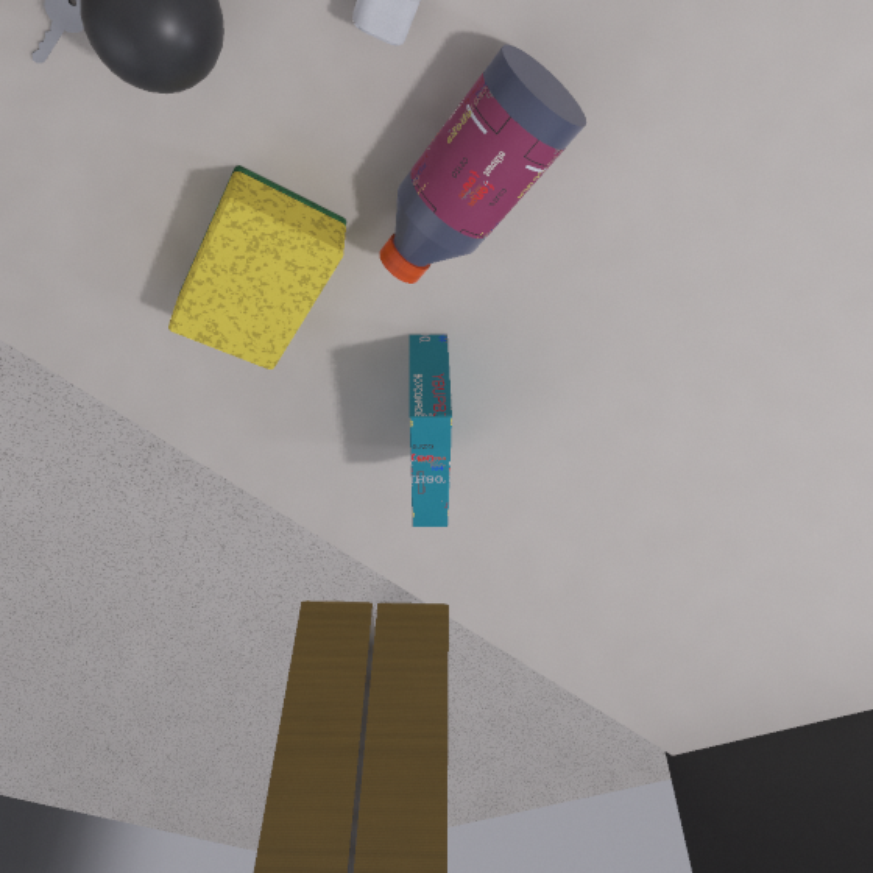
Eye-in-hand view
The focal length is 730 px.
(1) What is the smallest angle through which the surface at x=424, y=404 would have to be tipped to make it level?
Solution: 90 degrees
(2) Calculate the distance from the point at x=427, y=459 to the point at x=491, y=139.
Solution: 0.224m
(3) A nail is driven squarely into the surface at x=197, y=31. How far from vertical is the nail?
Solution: 52 degrees
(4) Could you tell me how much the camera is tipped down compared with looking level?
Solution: 41 degrees
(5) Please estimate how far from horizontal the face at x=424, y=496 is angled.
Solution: 0 degrees
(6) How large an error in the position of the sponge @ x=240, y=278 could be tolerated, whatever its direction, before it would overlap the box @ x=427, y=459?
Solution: 0.081m
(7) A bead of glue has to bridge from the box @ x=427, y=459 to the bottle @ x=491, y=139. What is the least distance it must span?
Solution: 0.073m
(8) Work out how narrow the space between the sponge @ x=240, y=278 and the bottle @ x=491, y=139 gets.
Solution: 0.022m
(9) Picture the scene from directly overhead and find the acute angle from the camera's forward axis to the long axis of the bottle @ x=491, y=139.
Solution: 37 degrees
